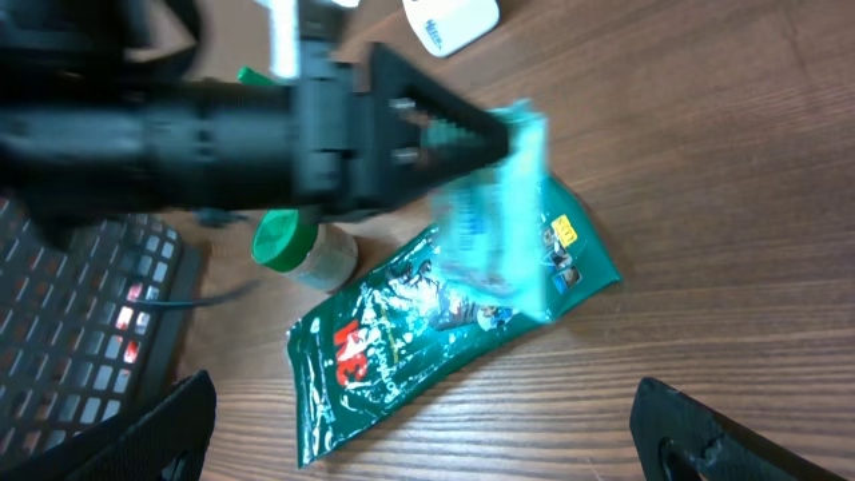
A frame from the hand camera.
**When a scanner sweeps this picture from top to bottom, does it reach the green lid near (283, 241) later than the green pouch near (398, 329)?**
No

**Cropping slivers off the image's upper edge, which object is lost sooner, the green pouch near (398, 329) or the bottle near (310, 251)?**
The bottle

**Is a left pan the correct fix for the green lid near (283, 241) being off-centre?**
Yes

